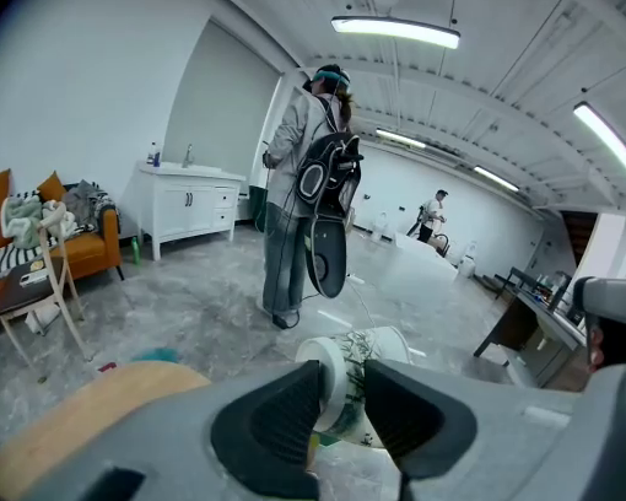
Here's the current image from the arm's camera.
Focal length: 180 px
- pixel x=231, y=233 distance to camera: 226.7 centimeters
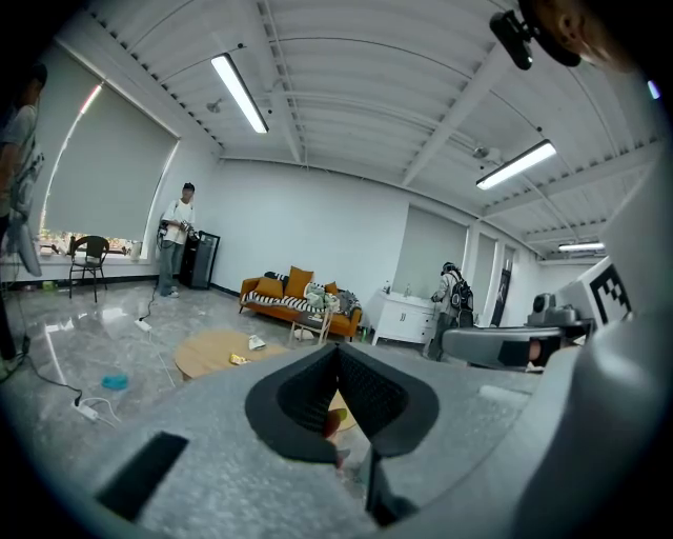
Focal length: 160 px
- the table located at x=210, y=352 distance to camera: 63.8 centimeters
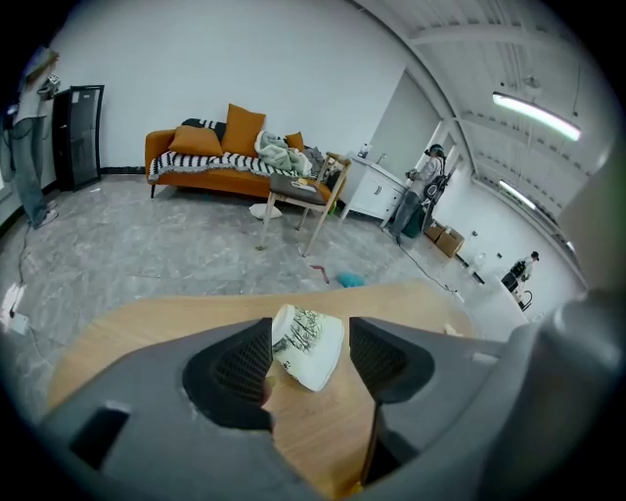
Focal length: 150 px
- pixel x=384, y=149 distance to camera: 194.1 centimeters
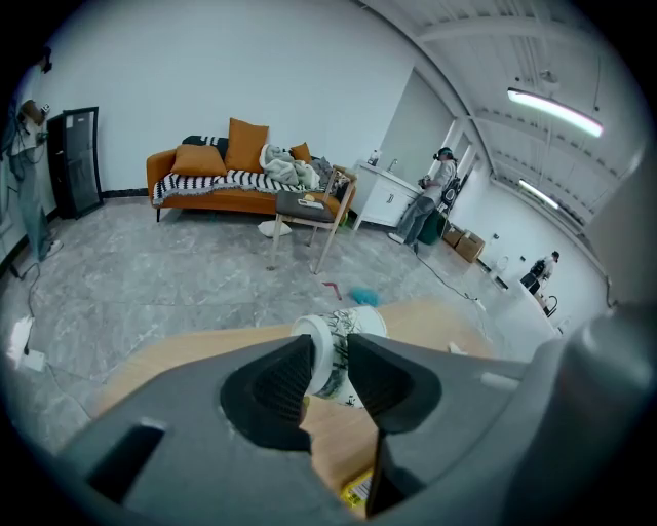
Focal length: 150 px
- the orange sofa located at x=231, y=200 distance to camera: 99.0 centimeters
